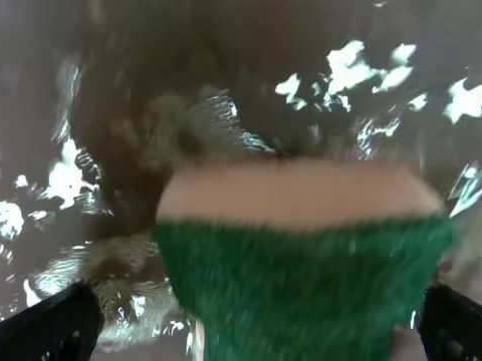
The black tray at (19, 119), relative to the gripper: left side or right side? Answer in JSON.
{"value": "left"}
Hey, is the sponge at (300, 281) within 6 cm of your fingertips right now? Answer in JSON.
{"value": true}
